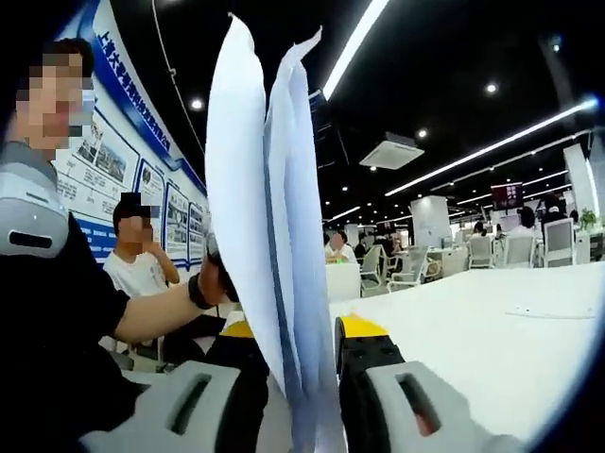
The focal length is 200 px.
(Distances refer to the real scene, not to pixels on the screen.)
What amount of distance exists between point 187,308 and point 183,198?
10.544 ft

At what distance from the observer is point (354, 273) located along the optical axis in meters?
2.188

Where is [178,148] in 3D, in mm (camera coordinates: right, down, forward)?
(-1934, -1251, 2460)

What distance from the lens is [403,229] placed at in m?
5.091

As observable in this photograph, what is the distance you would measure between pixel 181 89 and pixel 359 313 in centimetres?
291.3

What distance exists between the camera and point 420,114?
239.1 centimetres

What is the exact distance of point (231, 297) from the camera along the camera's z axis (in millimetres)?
293

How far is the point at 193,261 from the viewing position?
3.313m

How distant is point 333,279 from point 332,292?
0.451 ft

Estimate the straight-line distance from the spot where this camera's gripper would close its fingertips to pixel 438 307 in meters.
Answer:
0.474

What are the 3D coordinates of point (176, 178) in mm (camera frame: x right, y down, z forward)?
(-1921, -764, 2510)

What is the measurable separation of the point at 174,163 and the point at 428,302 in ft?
10.356

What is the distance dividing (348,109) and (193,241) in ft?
11.561

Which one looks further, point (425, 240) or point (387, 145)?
point (425, 240)

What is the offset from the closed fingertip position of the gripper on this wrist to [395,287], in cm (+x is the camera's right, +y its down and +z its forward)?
(89.2, 51.4, 160.5)

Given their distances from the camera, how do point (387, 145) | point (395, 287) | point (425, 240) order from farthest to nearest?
point (425, 240) > point (387, 145) > point (395, 287)

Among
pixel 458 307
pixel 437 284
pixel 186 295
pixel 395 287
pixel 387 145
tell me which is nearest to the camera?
pixel 186 295

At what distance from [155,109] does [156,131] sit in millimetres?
280

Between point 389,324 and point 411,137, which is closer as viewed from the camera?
point 389,324

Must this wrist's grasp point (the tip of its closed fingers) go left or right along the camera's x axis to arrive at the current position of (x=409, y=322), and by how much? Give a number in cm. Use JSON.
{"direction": "right", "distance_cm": 22.7}

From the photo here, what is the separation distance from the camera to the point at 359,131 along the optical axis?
3051 millimetres

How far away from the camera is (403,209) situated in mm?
5137

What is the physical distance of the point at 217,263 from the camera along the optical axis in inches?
11.06

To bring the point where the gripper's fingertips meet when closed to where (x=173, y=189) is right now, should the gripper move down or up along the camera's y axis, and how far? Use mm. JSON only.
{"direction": "up", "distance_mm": 638}

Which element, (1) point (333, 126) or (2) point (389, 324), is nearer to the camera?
(2) point (389, 324)

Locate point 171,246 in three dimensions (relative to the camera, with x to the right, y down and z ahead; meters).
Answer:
(-1.853, 0.250, 2.361)

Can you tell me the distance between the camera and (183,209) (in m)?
2.905
